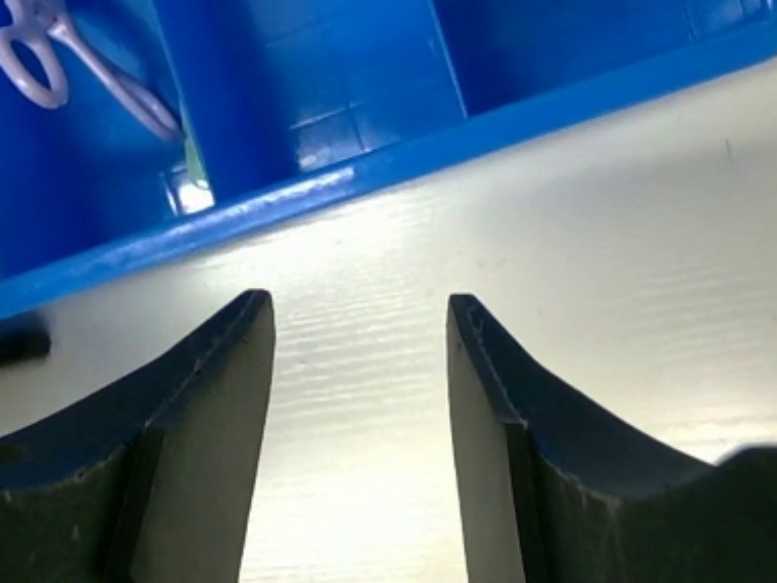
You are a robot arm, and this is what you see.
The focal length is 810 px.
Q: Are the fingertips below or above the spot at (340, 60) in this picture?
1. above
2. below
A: 2
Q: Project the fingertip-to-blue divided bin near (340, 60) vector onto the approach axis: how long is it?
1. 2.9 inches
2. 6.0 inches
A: 2
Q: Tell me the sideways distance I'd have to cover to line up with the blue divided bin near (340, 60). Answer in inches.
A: 0.5 inches to the left
